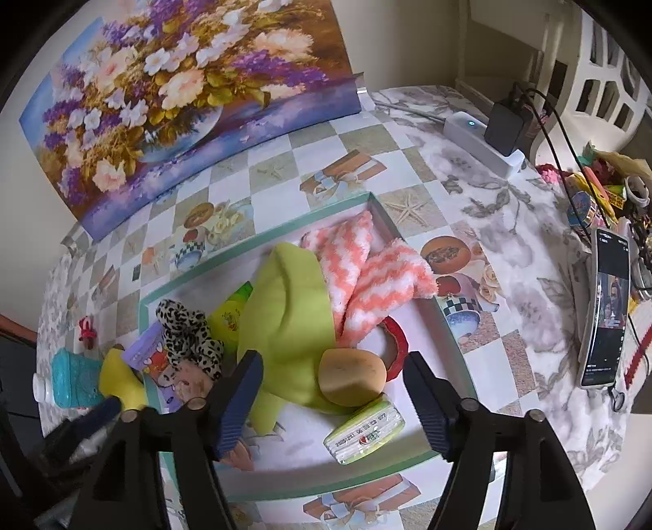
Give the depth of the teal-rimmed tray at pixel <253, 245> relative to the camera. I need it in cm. about 23.8 cm
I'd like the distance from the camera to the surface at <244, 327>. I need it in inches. about 6.7 in
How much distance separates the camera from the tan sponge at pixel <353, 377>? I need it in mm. about 162 mm
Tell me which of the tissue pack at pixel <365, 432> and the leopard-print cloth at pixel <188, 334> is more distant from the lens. the leopard-print cloth
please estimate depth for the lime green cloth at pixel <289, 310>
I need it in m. about 0.172 m
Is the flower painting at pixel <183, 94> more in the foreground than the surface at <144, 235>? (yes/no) yes
